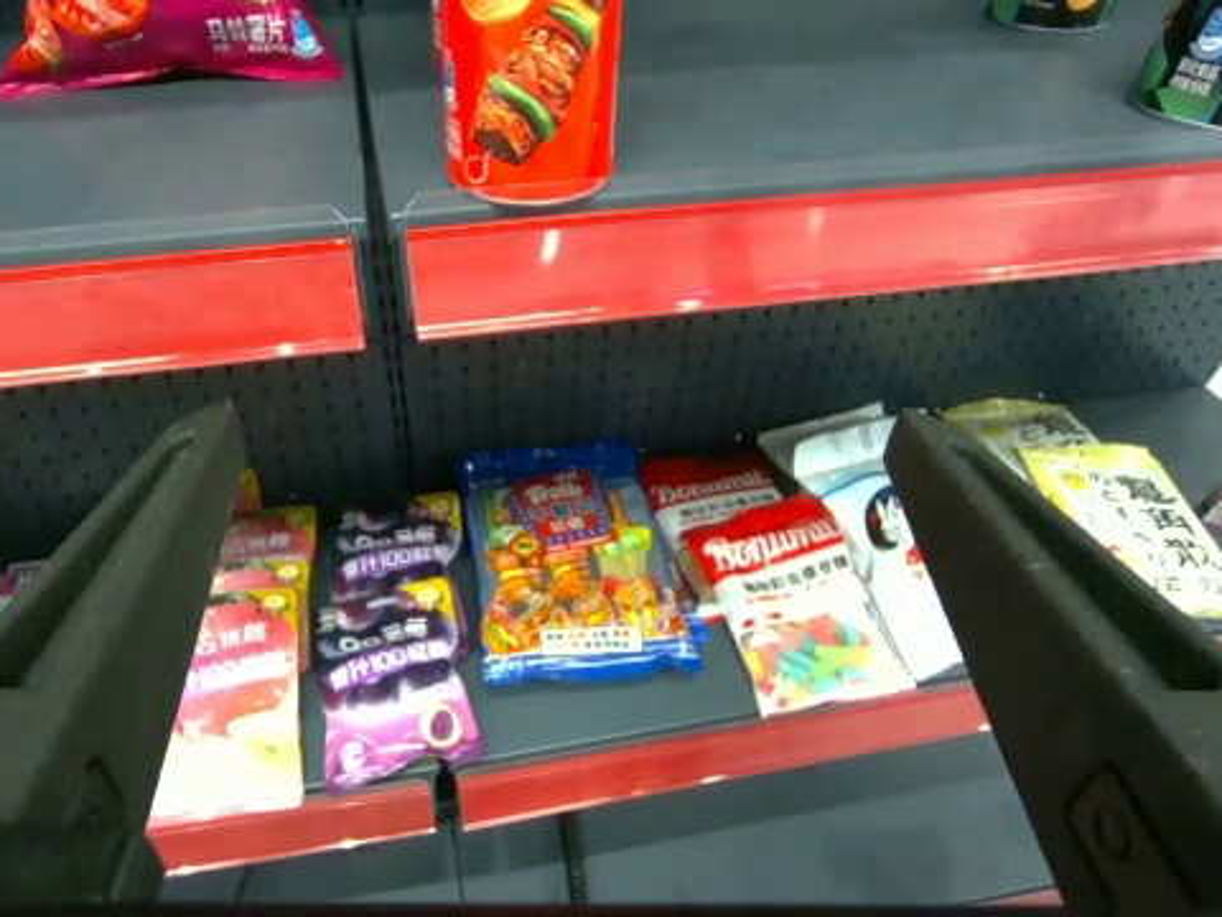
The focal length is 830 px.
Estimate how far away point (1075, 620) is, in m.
0.086
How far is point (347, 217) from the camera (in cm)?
28.8
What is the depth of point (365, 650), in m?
0.633
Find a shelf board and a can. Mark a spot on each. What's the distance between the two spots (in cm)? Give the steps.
Shelf board: pixel (77, 233), depth ~ 28.2 cm
Can: pixel (528, 49), depth ~ 26.7 cm
Difference across the image ~ 16.5 cm
Depth difference = 28.2 - 26.7 = 1.5 cm
Straight-line distance = sqrt(difference across the image**2 + depth difference**2) = sqrt(16.5**2 + 1.5**2) = 16.6 cm
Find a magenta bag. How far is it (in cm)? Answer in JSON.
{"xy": [98, 42], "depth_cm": 39.4}
